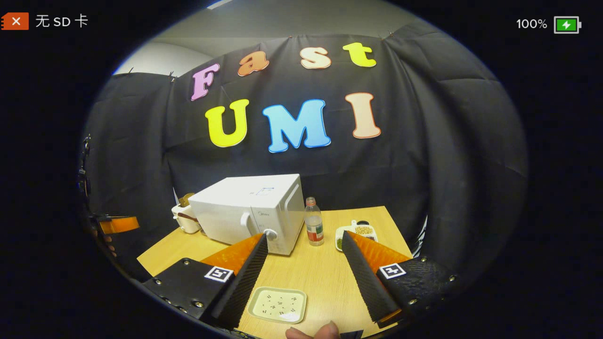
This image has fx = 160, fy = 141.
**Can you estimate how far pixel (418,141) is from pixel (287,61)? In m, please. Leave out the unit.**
0.899

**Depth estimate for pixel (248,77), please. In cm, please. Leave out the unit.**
70.1

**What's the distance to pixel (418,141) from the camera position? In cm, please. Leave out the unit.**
59.3

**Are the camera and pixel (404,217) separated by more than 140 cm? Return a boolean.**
False

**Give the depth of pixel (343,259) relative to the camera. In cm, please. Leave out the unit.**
39.3

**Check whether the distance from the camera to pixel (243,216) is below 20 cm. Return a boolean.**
False

